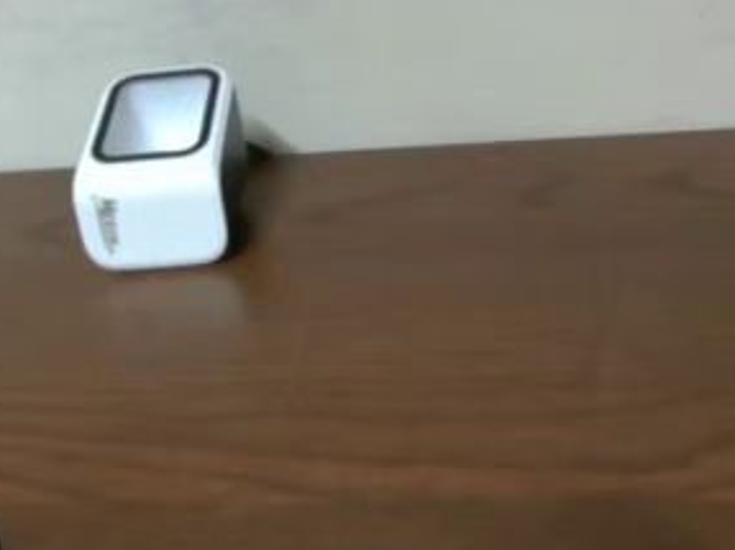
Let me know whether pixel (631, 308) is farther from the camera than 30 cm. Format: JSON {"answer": true}
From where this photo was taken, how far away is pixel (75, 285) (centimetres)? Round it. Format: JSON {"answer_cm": 50}
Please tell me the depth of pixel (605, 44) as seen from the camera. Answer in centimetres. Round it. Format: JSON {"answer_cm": 55}
